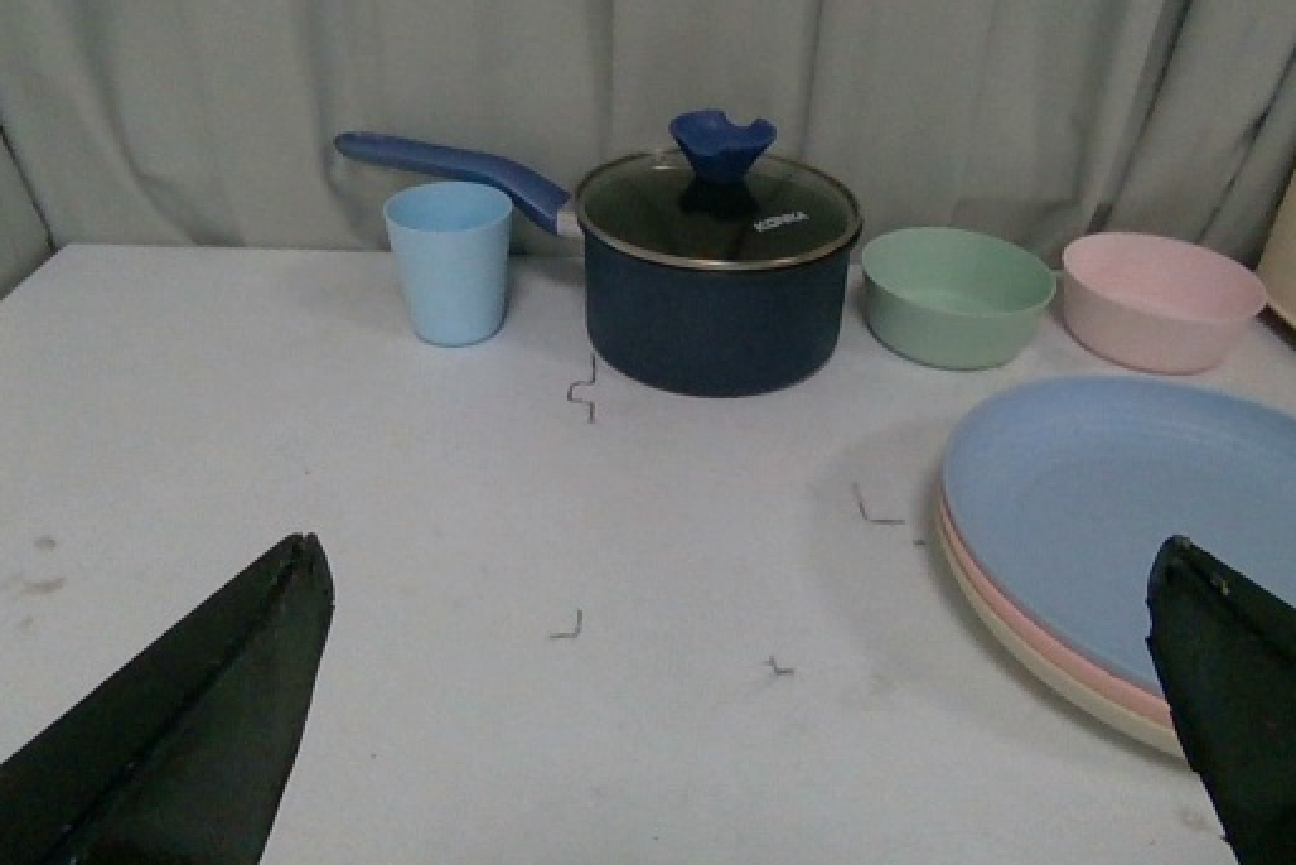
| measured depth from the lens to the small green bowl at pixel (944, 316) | 0.587 m |
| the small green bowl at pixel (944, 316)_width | 0.110 m |
